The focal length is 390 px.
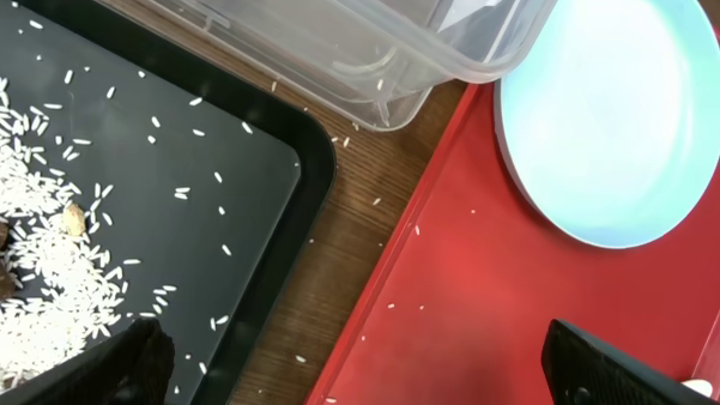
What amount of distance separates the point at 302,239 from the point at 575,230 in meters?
0.183

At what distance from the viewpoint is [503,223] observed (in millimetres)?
251

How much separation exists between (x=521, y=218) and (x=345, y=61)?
149 mm

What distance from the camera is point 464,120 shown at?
0.236 meters

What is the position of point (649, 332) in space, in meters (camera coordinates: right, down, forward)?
(0.218, 0.098, 0.290)

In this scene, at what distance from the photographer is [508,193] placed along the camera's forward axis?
25.1 cm

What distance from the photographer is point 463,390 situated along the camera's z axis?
24.7 centimetres

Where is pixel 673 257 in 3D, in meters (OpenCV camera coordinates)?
(0.238, 0.041, 0.294)

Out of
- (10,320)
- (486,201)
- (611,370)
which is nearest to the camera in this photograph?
(611,370)

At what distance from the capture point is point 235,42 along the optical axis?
0.198 metres

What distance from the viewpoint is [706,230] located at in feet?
0.992

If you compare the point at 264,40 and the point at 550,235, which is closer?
the point at 264,40

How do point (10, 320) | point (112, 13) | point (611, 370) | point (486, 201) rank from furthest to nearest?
point (486, 201), point (10, 320), point (112, 13), point (611, 370)

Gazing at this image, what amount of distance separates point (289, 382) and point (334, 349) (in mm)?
31

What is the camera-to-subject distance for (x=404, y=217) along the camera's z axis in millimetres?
224

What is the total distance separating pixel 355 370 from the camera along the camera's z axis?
0.226 meters

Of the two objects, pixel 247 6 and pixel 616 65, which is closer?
pixel 247 6

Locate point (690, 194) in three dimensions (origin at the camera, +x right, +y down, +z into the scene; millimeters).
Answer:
(231, -5, 271)

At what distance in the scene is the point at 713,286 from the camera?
12.09 inches

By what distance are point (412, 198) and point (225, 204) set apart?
0.103m

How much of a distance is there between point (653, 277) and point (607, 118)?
0.126m

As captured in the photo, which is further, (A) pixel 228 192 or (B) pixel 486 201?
(B) pixel 486 201

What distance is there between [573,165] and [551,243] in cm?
5.4
